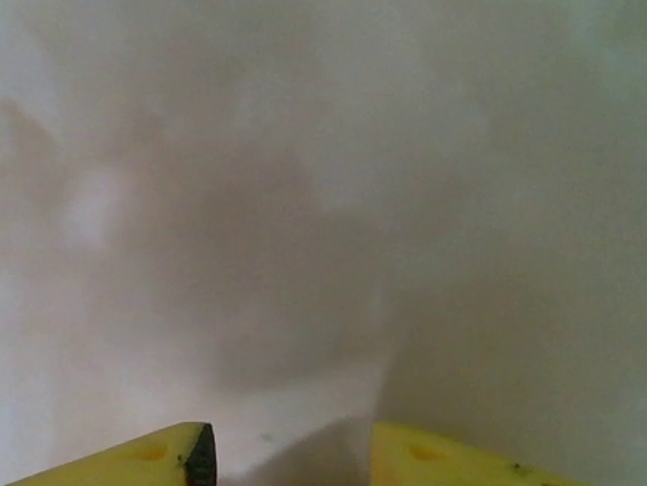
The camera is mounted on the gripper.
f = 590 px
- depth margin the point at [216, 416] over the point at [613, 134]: 0.027 m.
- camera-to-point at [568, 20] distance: 0.077 m.
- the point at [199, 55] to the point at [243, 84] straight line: 0.009 m.
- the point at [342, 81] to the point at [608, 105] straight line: 0.036 m.
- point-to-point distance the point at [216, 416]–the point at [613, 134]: 0.077 m.
